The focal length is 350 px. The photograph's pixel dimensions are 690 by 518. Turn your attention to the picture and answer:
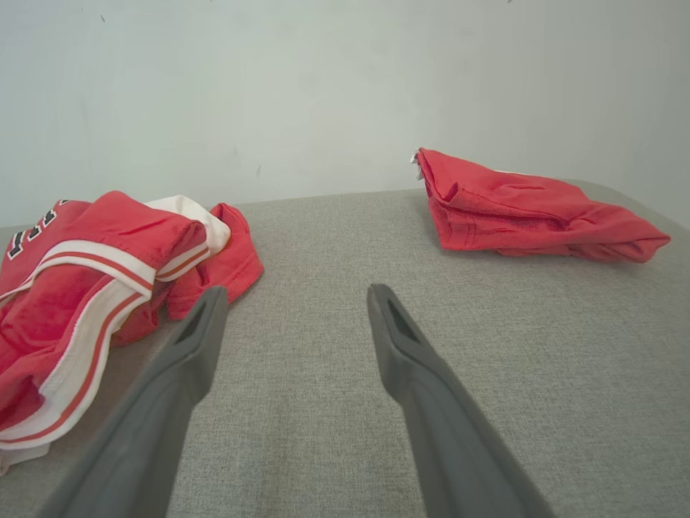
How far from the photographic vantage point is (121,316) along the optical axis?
0.620 feet

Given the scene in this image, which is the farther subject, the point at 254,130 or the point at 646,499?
the point at 254,130

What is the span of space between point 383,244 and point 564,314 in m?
0.146

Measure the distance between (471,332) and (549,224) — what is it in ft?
0.374

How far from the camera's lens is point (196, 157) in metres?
0.592

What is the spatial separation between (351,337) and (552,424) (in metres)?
0.116

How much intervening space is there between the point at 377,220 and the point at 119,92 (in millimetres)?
481

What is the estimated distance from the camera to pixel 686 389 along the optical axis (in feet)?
0.626

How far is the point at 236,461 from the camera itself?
0.163 metres

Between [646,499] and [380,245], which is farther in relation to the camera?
[380,245]

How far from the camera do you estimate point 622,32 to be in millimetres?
534

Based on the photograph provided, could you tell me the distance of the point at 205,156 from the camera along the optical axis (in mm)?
591

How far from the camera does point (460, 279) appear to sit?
27.3cm

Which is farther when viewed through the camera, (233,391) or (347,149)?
(347,149)

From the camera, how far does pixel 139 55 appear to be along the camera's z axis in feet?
1.703

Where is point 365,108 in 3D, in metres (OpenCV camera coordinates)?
(0.031, -0.235, 0.572)

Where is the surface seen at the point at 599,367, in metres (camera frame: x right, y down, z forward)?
(0.144, 0.062, 0.204)

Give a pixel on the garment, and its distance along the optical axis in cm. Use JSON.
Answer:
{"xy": [80, 288], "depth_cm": 18.5}
